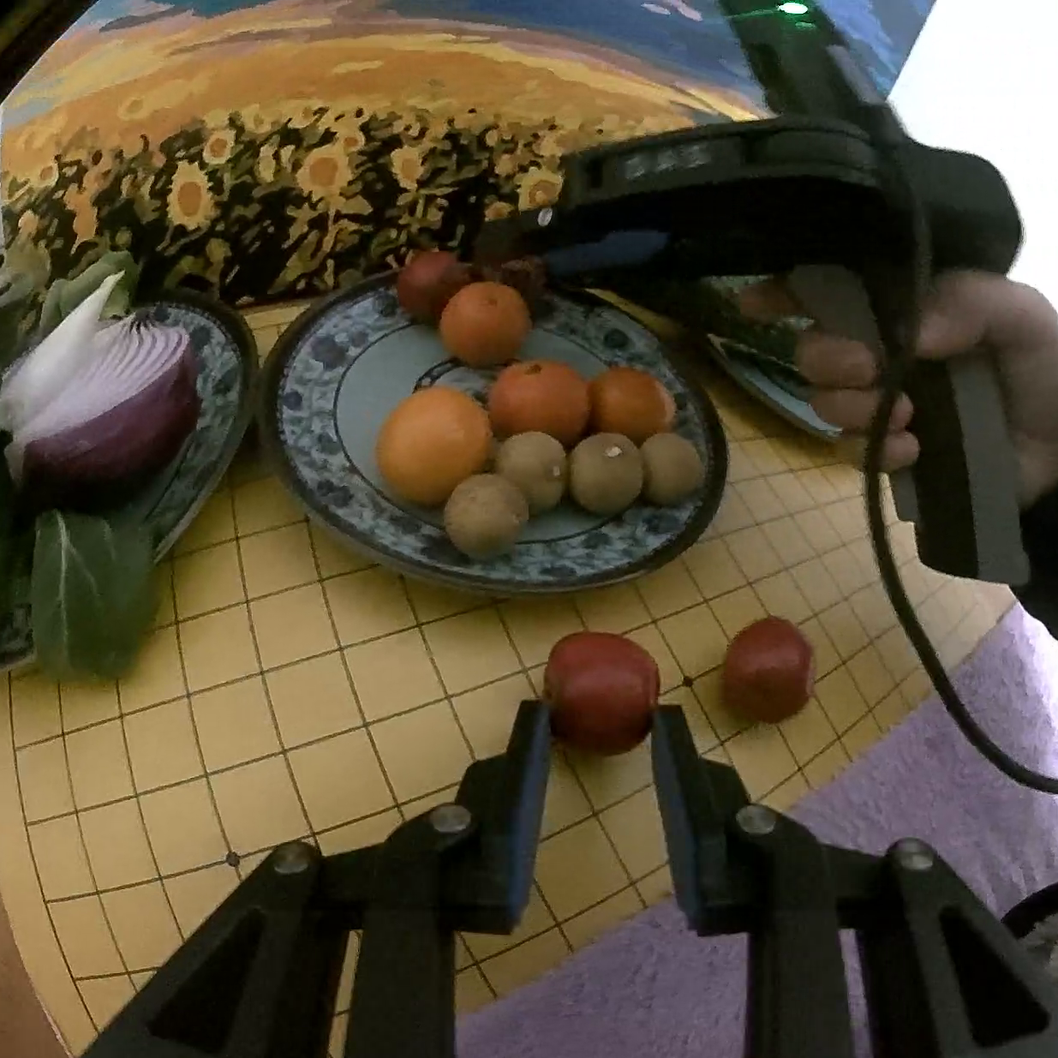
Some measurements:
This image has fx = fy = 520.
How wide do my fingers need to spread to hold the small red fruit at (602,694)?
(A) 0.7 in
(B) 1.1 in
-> B
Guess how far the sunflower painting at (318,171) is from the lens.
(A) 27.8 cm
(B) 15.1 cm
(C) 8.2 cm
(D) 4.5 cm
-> B
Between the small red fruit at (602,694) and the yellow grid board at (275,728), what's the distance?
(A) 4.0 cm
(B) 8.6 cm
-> B
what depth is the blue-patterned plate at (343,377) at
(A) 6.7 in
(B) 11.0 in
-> A
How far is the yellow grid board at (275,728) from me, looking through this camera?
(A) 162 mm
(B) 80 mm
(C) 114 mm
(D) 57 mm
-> C
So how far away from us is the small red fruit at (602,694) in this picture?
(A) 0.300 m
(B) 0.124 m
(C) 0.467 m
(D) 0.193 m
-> B
